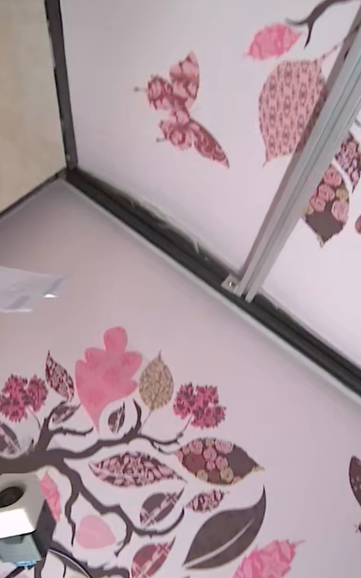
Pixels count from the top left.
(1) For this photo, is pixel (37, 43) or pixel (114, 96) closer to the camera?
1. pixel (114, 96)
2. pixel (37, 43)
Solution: 2.
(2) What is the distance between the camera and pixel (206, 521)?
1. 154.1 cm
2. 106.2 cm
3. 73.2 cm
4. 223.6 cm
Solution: 3.
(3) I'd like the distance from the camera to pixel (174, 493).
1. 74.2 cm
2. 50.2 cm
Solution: 1.
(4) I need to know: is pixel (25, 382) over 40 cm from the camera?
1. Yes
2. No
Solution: 1.
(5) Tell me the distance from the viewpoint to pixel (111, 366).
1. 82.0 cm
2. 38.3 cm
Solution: 1.
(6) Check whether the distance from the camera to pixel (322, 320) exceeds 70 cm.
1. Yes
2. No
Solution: 1.
